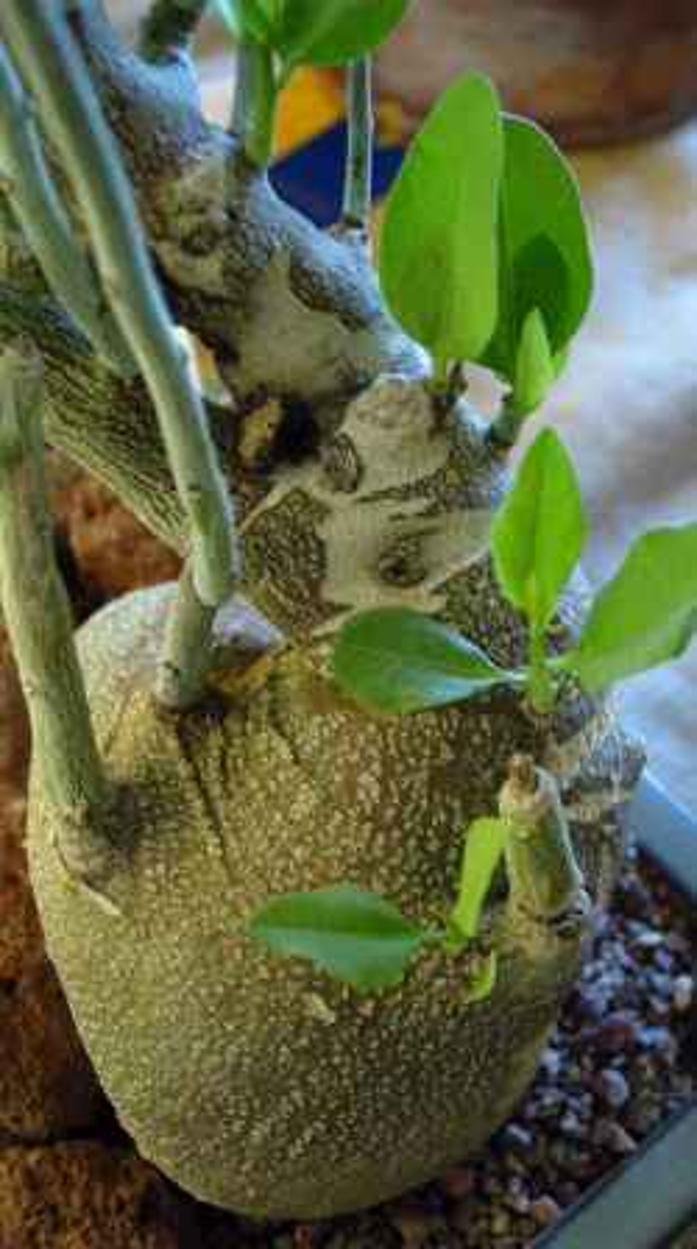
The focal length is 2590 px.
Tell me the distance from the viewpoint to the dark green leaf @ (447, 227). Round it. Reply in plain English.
The camera is 34 cm from the dark green leaf @ (447, 227).
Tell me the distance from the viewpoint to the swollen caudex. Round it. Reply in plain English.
The camera is 40 cm from the swollen caudex.
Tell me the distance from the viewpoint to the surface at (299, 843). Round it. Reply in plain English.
The camera is 40 cm from the surface at (299, 843).
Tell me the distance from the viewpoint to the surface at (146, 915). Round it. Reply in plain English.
The camera is 41 cm from the surface at (146, 915).
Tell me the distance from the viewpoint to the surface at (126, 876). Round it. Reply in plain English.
The camera is 41 cm from the surface at (126, 876).
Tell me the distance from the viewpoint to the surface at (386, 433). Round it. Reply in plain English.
The camera is 38 cm from the surface at (386, 433).
